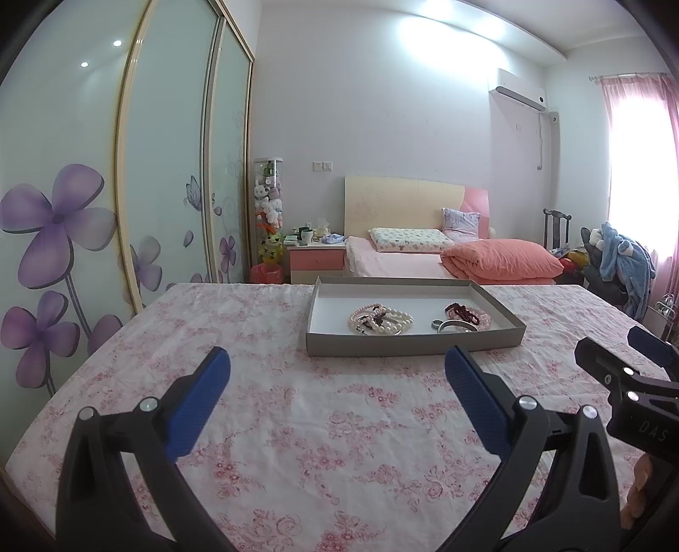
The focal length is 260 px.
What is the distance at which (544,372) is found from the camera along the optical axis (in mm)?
260

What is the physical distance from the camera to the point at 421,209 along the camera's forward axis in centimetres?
229.4

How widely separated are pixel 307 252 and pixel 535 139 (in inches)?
118.34

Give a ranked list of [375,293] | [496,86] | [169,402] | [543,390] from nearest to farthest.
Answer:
[169,402] → [543,390] → [375,293] → [496,86]

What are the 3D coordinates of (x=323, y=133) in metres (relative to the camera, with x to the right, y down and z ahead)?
(-0.139, -1.293, 2.098)

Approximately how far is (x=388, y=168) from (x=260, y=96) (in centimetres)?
140.2

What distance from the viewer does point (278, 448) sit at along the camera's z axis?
0.617 ft

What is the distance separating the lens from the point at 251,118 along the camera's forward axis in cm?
198.7

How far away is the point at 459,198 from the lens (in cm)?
228.1

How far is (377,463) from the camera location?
0.177m

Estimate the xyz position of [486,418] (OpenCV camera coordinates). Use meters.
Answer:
(0.046, 0.043, 0.062)

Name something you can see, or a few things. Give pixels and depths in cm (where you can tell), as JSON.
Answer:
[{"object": "shallow grey tray", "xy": [413, 340], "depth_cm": 31.3}, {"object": "pink nightstand", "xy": [316, 261], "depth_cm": 209.4}, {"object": "small ring", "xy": [435, 325]}, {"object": "bed", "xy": [424, 259], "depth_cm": 179.1}, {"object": "silver bangle", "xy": [456, 325]}]

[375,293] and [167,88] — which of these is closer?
[375,293]

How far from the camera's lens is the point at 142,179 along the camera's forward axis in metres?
0.773

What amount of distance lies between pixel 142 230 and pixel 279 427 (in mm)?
1005

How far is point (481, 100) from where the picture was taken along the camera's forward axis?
199.2 cm

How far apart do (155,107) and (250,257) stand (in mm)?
1717

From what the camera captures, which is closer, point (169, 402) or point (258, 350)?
point (169, 402)
